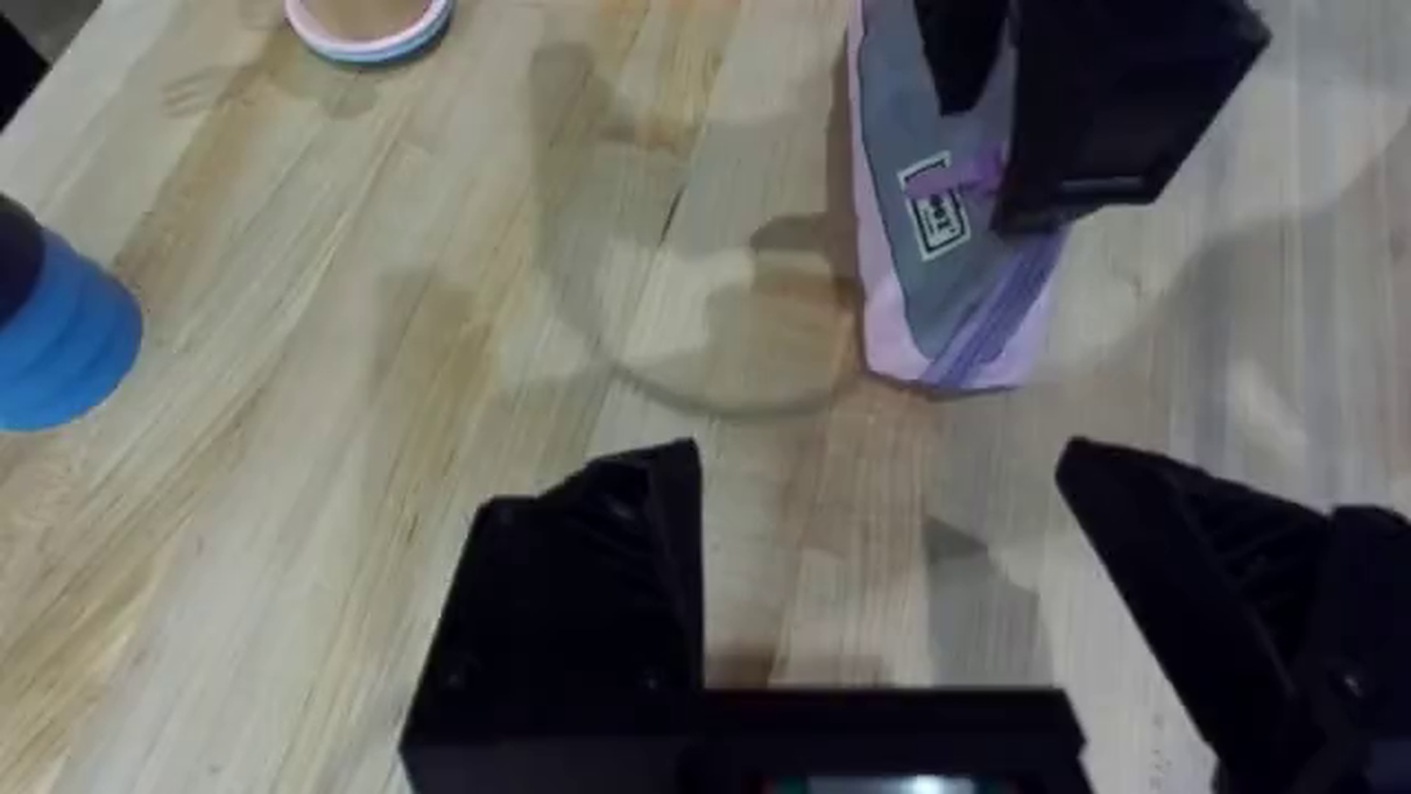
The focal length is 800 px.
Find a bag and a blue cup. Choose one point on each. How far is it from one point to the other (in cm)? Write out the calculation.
Bag: at (953, 276), depth ≈ 28.7 cm
Blue cup: at (71, 331), depth ≈ 30.2 cm
Gap in the image plane ≈ 32.8 cm
Depth gap = 30.2 - 28.7 = 1.5 cm
Straight-line distance = sqrt(gap in the image plane^2 + depth gap^2) = sqrt(32.8^2 + 1.5^2) = 32.8 cm
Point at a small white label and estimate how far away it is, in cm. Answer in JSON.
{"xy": [938, 212], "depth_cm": 29.3}
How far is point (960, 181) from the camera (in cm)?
28.6
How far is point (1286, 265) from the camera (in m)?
0.36
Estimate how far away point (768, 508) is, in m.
0.32
